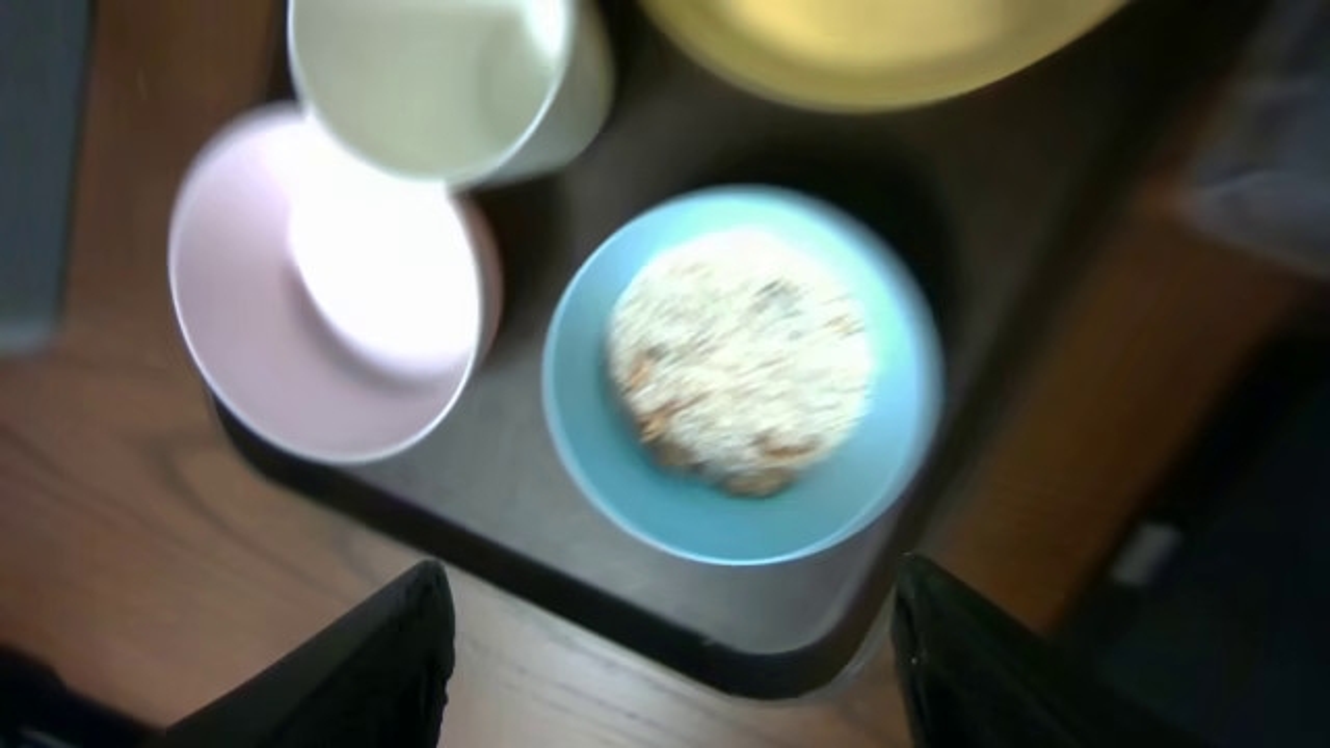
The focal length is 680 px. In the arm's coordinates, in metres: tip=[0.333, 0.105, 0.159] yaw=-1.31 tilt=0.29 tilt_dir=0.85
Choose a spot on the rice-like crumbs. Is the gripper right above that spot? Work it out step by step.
Rice-like crumbs: at (740, 356)
Going straight down, the gripper lands at: (732, 385)
Error right in the image ≈ 0.003 m
Error up in the image ≈ 0.011 m
Image right, in the arm's axes = (cos(yaw), sin(yaw)) = (cos(-1.31), sin(-1.31)) = (0.258, -0.966)
Image up, in the arm's axes = (-sin(yaw), cos(yaw)) = (0.966, 0.258)
Move = error right · image right + error up · image up = 0.003 · (0.258, -0.966) + 0.011 · (0.966, 0.258) = (0.011, 0.000) m
New position = tip + move = (0.333, 0.105) + (0.011, 0.000) = (0.344, 0.105) m
Distance to move = √(0.011² + 0.000²) = 0.011 m
Lined up (within 0.02 m)? 0.011 < 0.02, so yes
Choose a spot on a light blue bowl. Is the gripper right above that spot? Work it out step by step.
Light blue bowl: at (593, 416)
Going straight down, the gripper lands at: (732, 385)
Error right in the image ≈ -0.048 m
Error up in the image ≈ -0.010 m
Image right, in the arm's axes = (cos(yaw), sin(yaw)) = (cos(-1.31), sin(-1.31)) = (0.258, -0.966)
Image up, in the arm's axes = (-sin(yaw), cos(yaw)) = (0.966, 0.258)
Move = error right · image right + error up · image up = -0.048 · (0.258, -0.966) + (-0.010) · (0.966, 0.258) = (-0.022, 0.044) m
New position = tip + move = (0.333, 0.105) + (-0.022, 0.044) = (0.311, 0.149) m
Distance to move = √((-0.022)² + 0.044²) = 0.049 m
Lined up (within 0.02 m)? 0.049 ≥ 0.02, so no
